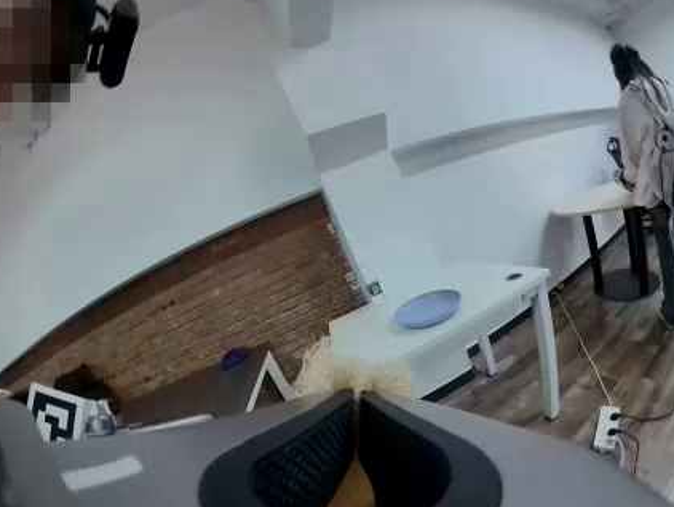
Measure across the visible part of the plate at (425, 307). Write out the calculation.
Physical size ≈ 24.1 cm
Edges: (395, 321), (460, 299)
Size in pixels = √((460 − 395)² + (321 − 299)²) = 69 px
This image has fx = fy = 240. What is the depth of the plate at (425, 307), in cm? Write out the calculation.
Depth = focal length × physical size ÷ size in pixels = 240 × 24.1 ÷ 69 = 83.8 cm
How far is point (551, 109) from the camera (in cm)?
148.5
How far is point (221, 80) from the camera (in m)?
0.987
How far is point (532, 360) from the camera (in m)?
1.306
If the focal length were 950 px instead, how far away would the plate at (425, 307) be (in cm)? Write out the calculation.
Depth = focal length × physical size ÷ size in pixels = 950 × 24.1 ÷ 69 = 331.8 cm
